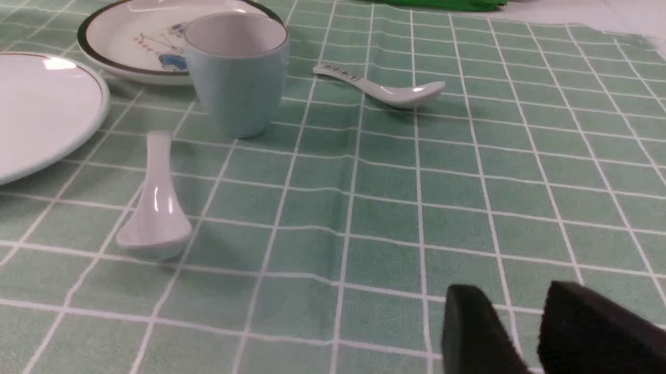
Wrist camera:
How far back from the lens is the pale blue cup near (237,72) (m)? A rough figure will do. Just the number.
0.32
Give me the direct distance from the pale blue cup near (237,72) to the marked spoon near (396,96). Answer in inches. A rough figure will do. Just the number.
6
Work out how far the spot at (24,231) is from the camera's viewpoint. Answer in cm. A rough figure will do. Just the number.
29
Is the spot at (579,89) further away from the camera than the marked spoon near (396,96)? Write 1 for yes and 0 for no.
1
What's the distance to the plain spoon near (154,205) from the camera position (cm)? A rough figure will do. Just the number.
31
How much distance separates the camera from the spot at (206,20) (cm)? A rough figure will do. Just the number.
35
